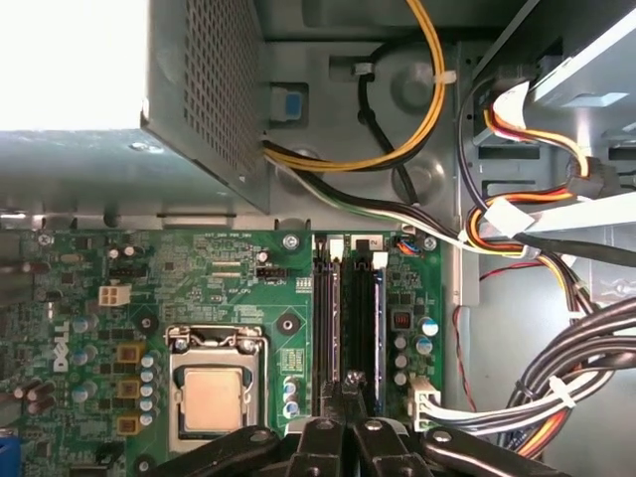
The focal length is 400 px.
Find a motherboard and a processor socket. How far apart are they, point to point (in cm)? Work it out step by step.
Motherboard: at (151, 343), depth: about 20.6 cm
Processor socket: at (217, 362), depth: about 20.1 cm
Offset across the image: about 3.7 cm
Depth offset = 20.6 - 20.1 = 0.5 cm
Straight-line distance = sqrt(offset across the image^2 + depth offset^2) = sqrt(3.7^2 + 0.5^2) = 3.7 cm
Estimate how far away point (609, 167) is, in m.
0.134
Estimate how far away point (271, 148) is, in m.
0.195
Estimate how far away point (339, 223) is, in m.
0.214
